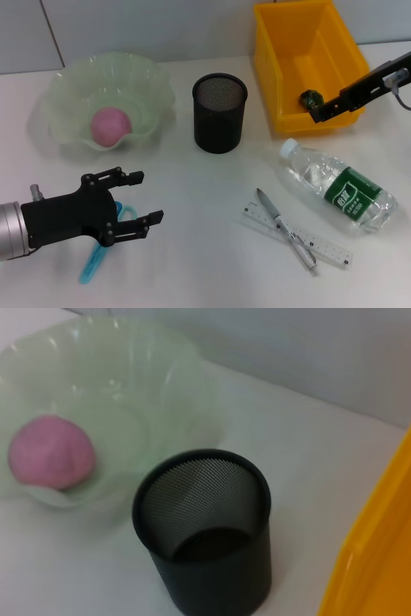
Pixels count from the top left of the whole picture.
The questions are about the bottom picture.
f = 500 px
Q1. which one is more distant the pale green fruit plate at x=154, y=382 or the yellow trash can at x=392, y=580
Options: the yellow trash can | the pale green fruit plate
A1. the pale green fruit plate

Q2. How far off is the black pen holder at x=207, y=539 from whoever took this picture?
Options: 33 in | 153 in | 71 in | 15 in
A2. 15 in

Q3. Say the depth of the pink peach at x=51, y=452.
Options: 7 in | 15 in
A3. 15 in

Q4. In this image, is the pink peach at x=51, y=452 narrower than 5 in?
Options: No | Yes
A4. Yes

